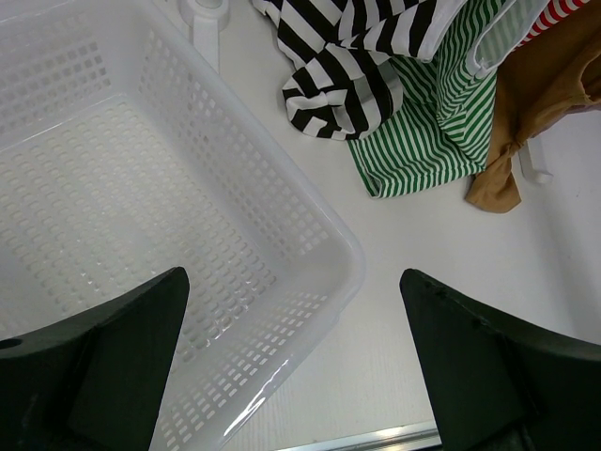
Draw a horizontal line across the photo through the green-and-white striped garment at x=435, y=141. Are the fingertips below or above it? In the photo, the fingertips are below the green-and-white striped garment at x=435, y=141.
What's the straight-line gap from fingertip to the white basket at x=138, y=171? It's 0.295 metres.
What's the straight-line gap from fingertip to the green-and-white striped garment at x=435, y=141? It's 0.388 metres.
